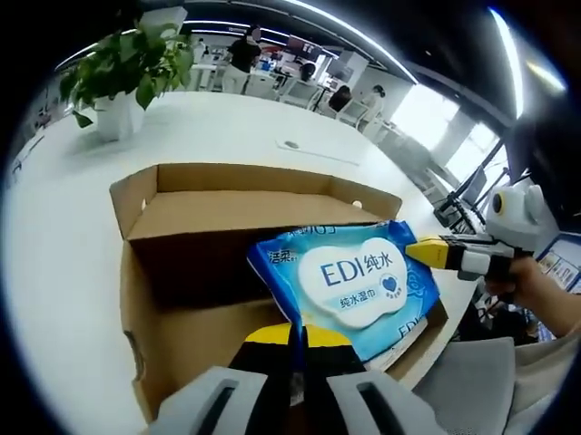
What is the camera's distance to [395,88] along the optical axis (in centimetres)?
353.4

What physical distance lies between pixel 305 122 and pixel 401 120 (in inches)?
187.93

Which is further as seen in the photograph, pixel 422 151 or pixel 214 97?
pixel 422 151

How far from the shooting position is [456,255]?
0.464 ft

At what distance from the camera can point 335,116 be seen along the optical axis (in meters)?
2.446

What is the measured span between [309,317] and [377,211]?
205 mm

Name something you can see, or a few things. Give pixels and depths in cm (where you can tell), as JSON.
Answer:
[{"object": "open brown cardboard shoe box", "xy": [138, 272], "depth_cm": 9.8}, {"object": "potted plant", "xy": [128, 72]}]

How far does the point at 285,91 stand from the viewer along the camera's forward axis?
1.924 metres

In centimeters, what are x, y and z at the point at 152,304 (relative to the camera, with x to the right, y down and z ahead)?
(-12.7, 5.9, 12.1)

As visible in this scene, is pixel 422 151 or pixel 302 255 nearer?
pixel 302 255

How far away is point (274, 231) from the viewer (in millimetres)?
153

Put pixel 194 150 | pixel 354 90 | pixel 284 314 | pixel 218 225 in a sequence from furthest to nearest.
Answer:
pixel 354 90 → pixel 194 150 → pixel 218 225 → pixel 284 314

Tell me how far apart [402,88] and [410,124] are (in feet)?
3.895

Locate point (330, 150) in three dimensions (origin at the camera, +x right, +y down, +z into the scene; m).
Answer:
(0.102, -0.279, 0.575)

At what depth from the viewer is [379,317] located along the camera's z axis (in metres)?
0.131

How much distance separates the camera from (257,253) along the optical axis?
0.422 ft

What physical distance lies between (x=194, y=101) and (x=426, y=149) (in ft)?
14.783

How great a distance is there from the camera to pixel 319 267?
0.448 feet
